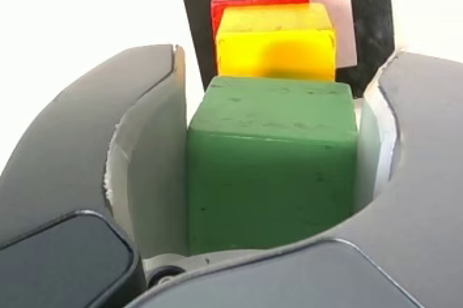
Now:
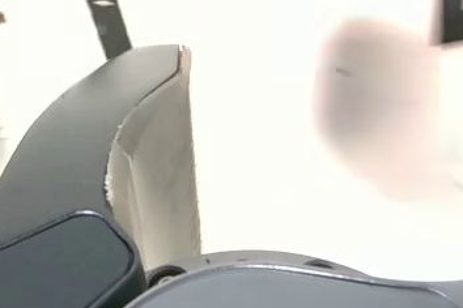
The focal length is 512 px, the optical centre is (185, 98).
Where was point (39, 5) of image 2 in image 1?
out of view
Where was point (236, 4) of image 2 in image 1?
[5, 66]
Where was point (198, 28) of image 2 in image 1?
out of view
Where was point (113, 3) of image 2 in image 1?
out of view
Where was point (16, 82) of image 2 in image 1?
out of view
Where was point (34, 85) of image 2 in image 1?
out of view
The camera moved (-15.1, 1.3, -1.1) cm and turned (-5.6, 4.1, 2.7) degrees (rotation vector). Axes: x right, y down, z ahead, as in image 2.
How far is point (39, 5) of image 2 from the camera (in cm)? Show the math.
Same point in image 1: out of view, so can't triangulate
Depth by eye ≈ 29.4 cm
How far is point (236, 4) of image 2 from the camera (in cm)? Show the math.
Same point in image 1: (5, 66)
Lens distortion: small
Without the rotation = (5, 66) rotated by (5.6, -4.1, -2.7) degrees = (-42, 23)
Parallax in x = -42 - 236 = -278 px
Pixels from centre = -42 - 185 = -227 px
Depth = (focal length * move right - pixels from centre * move ahead) / parallax = (512 * (-15.1) - (-227) * (-1.1)) / (-278) = (-7731.2 - 249.7) / (-278) = -7980.9 / (-278) = 28.7 cm
